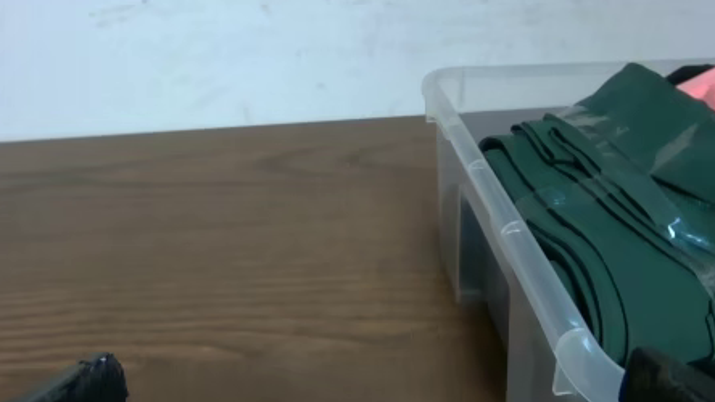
Query: Of the spot at pixel (x=21, y=328) and the spot at pixel (x=321, y=185), which lies nearer to the camera? Reply in plain English.
Result: Going with the spot at pixel (x=21, y=328).
Query: How far is the spot at pixel (x=443, y=108) from where the picture was taken? Reply in plain English.
Result: I'd estimate 30.0cm.
Query: Pick the farther one: the spot at pixel (x=190, y=258) or the spot at pixel (x=102, y=81). Reply in plain English.
Result: The spot at pixel (x=102, y=81), by depth.
Query: Estimate the camera's range to the spot at pixel (x=496, y=233). Reply in plain English.
Result: I'd estimate 20.5cm.
Query: From the camera, how far is the spot at pixel (x=583, y=69)? Reply in plain English.
Result: Approximately 38.1cm.
Query: Measure the spot at pixel (x=190, y=258) to the spot at pixel (x=496, y=233), straight line. Reply in plain English.
Result: It's about 27.5cm.
Query: What is the direct line distance between the spot at pixel (x=583, y=69) and the spot at pixel (x=102, y=81)? Reply in plain English.
Result: Roughly 48.4cm.
